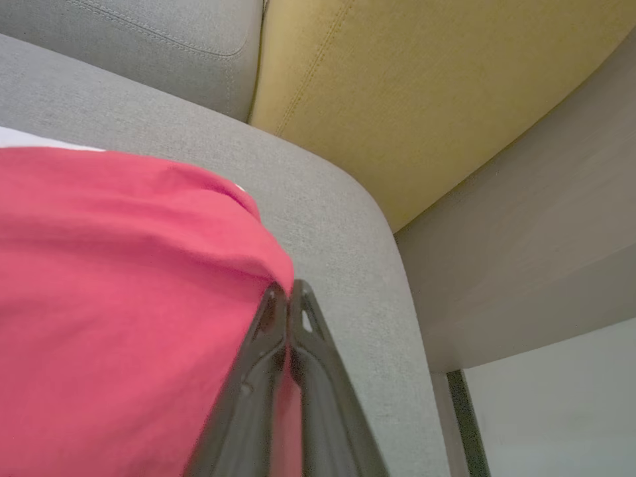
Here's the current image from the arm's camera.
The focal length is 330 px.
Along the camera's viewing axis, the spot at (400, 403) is 22.2 cm out.
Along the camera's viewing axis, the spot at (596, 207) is 37.4 cm out.
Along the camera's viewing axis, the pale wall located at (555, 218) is 40.7 cm out.
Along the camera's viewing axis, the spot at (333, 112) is 38.9 cm out.
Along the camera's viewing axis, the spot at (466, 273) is 48.9 cm out.
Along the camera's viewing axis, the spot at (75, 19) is 33.7 cm out.
